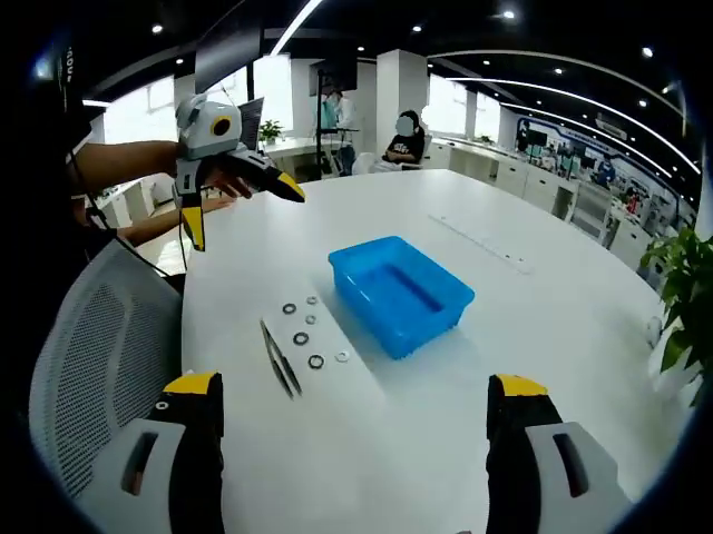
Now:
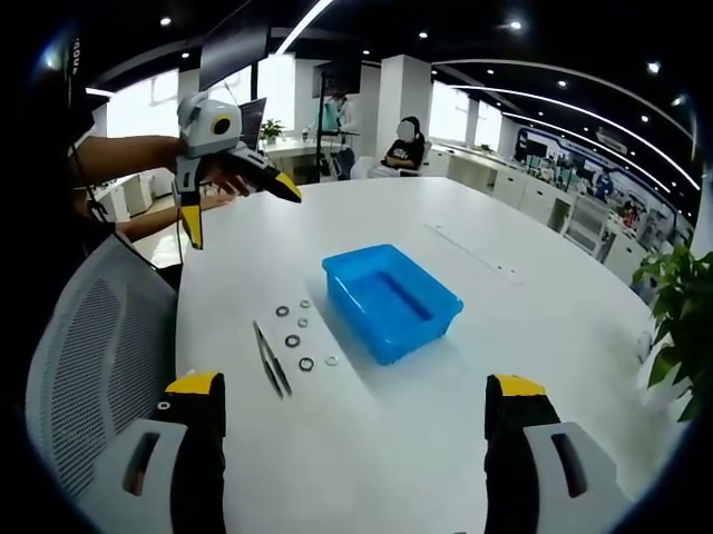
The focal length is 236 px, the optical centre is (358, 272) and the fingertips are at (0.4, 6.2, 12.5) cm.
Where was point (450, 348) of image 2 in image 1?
[462, 339]
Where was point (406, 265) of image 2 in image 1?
[414, 257]
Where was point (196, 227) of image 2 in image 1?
[198, 229]
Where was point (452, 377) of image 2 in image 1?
[464, 369]
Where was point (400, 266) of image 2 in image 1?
[408, 258]
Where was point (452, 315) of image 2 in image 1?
[464, 305]
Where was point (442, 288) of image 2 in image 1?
[453, 278]
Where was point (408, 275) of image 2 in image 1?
[416, 266]
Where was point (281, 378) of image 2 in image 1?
[290, 376]
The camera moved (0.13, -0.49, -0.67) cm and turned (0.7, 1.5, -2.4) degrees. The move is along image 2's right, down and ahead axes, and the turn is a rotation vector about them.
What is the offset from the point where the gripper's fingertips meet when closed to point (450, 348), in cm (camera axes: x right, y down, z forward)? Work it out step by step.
In image 1: (462, 339)
Lens distortion: small
Without the rotation = (462, 339) rotated by (-0.7, -1.5, 2.4) degrees = (452, 346)
Shift in x = 452 - 450 = 2 px, too small to triangulate
Estimated depth ~ 27.6 cm
Right of the camera ~ 11.9 cm
Down from the camera ~ 9.9 cm
Offset = (right, down, depth) - fingertips = (11.9, 9.9, 27.6) - (0.4, 6.2, 12.5) = (11.5, 3.7, 15.1) cm
Would the fingertips close on that exact spot? no
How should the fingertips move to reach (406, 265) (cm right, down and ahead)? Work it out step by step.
In image 1: (414, 257)
Lens distortion: small
Without the rotation = (414, 257) rotated by (-0.7, -1.5, 2.4) degrees = (408, 262)
Shift in y = 262 - 265 = -3 px, too small to triangulate
Estimated depth ~ 35.0 cm
Right of the camera = (x - centre x) * depth / focal length = (406 - 358) * 35.0 / 236 = 7.1 cm
Down from the camera = (y - centre y) * depth / focal length = (265 - 272) * 35.0 / 236 = -1.0 cm
Offset = (right, down, depth) - fingertips = (7.1, -1.0, 35.0) - (0.4, 6.2, 12.5) = (6.7, -7.2, 22.5) cm
Would the fingertips close on that exact spot? no
